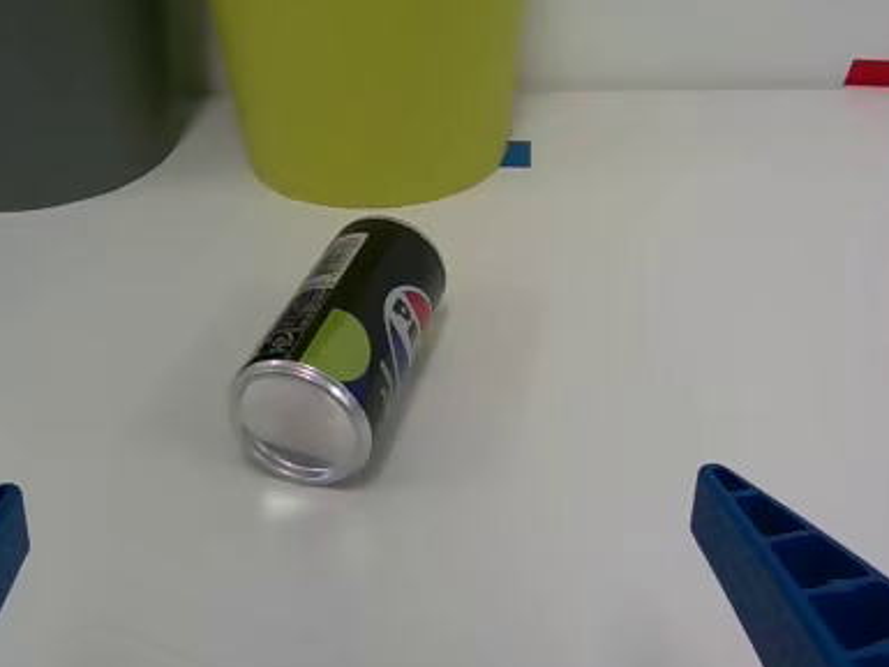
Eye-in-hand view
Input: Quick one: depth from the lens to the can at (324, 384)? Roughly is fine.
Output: 12 inches
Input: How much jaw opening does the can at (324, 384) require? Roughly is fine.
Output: 2 inches
